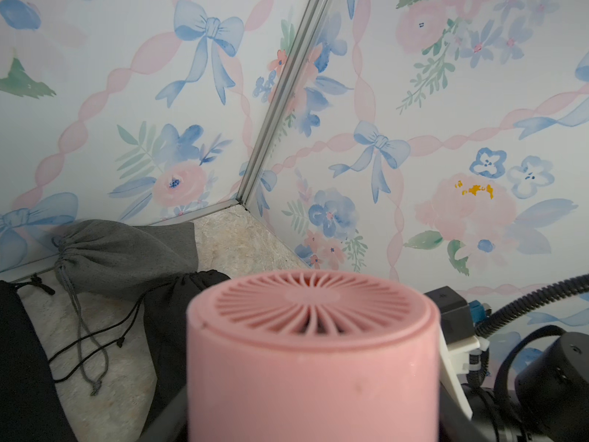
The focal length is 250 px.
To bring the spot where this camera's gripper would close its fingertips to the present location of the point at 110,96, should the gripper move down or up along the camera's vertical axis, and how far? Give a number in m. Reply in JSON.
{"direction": "up", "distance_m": 0.224}

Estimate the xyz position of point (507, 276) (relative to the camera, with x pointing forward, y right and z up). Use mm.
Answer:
(511, 472, -114)

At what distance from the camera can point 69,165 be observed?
400 millimetres

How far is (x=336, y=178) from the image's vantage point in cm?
66.4

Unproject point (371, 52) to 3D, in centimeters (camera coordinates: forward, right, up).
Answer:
(53.9, 17.2, 34.8)

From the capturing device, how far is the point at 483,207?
501 millimetres

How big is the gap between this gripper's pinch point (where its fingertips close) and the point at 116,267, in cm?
40.6

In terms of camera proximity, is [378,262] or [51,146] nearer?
[51,146]

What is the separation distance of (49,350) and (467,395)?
492mm

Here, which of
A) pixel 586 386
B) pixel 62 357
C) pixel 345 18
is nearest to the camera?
pixel 586 386

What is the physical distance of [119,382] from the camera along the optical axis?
36.0cm

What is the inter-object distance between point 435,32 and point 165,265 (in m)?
0.640

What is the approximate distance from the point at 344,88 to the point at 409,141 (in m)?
0.195

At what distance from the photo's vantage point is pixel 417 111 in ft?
1.708

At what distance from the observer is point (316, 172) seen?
27.29 inches

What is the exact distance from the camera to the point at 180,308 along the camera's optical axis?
0.348 m

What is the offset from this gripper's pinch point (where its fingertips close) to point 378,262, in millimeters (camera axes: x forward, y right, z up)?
(572, 229, -56)

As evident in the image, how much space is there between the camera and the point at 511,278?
509mm

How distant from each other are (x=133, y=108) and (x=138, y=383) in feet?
1.294

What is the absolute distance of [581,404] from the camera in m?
0.138

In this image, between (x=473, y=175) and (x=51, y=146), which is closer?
(x=51, y=146)

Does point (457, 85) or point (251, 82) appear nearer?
point (457, 85)

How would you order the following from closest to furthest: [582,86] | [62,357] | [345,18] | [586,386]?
[586,386], [62,357], [582,86], [345,18]

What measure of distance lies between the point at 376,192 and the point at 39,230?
0.649 metres

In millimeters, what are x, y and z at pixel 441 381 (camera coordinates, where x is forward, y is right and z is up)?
(84, 53, -54)

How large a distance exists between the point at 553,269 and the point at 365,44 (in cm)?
59.2

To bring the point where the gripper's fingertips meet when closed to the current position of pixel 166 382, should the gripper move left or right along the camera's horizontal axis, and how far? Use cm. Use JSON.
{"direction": "left", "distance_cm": 4.8}
